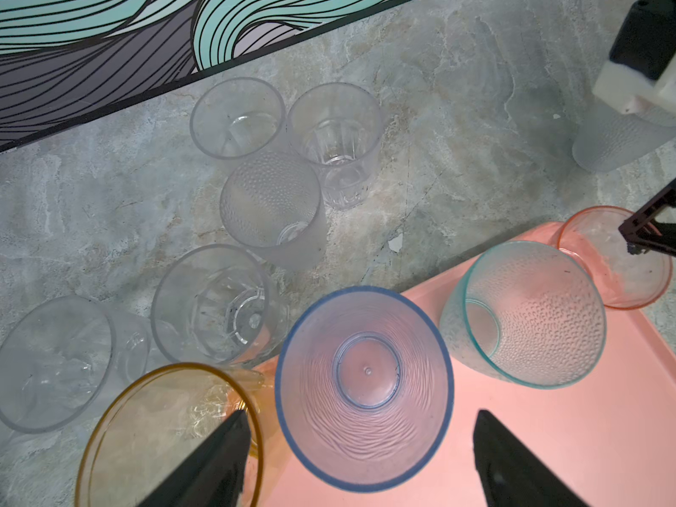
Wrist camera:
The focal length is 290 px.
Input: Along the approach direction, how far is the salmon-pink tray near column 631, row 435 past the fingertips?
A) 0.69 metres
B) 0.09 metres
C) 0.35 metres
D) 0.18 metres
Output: B)
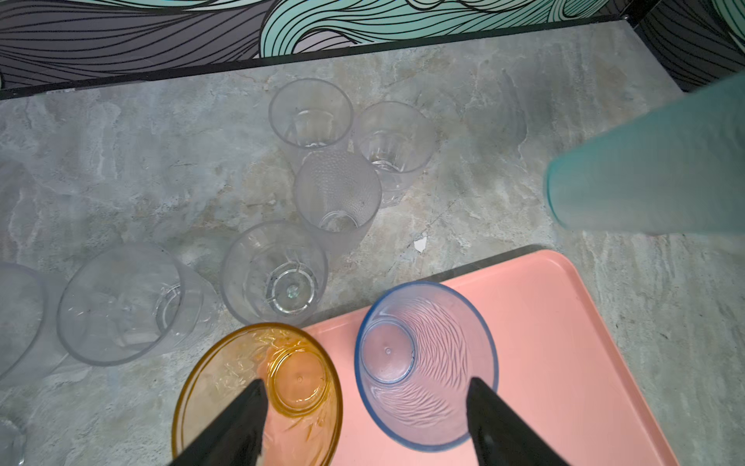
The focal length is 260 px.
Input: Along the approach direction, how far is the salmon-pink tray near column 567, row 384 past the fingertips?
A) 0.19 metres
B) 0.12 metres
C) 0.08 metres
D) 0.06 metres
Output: B)
